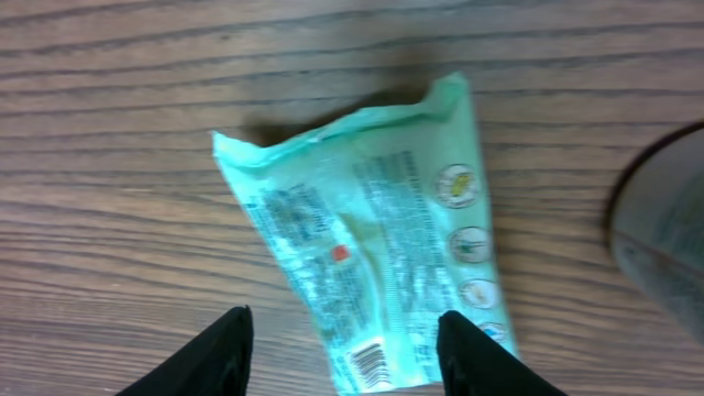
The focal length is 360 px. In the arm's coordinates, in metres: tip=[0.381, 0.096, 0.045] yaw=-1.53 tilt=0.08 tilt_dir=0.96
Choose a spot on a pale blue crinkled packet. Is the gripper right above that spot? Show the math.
Pale blue crinkled packet: pixel (363, 196)
Going straight down, the gripper lands at: (354, 266)
Offset right in the image ~ 0.003 m
Offset up in the image ~ 0.026 m
Image right, in the arm's axes = (cos(yaw), sin(yaw)) = (cos(-1.53), sin(-1.53)) = (0.041, -0.999)
Image up, in the arm's axes = (-sin(yaw), cos(yaw)) = (0.999, 0.041)
Move = offset right * image right + offset up * image up = 0.003 * (0.041, -0.999) + 0.026 * (0.999, 0.041) = (0.026, -0.002) m
Target = tip + move = (0.381, 0.096) + (0.026, -0.002) = (0.407, 0.094) m
Distance to move = sqrt(0.026**2 + (-0.002)**2) = 0.026 m
Lined up (within 0.02 m)? 0.026 >= 0.02, so no
